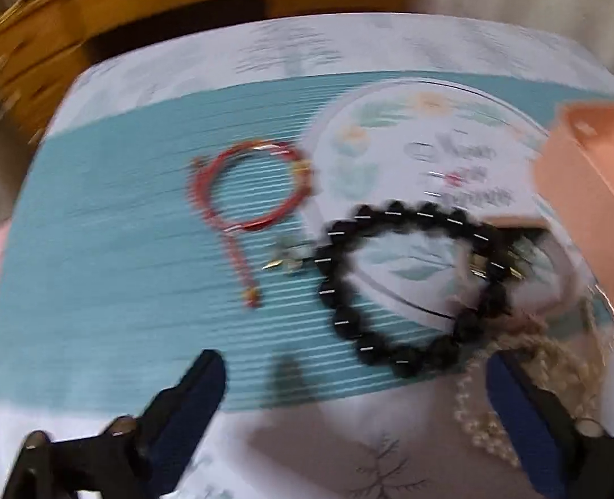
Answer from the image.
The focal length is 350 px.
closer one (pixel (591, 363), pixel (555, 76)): Pixel (591, 363)
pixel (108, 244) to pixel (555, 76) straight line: 42.0 cm
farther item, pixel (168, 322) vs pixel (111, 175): Pixel (111, 175)
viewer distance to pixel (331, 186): 19.4 cm
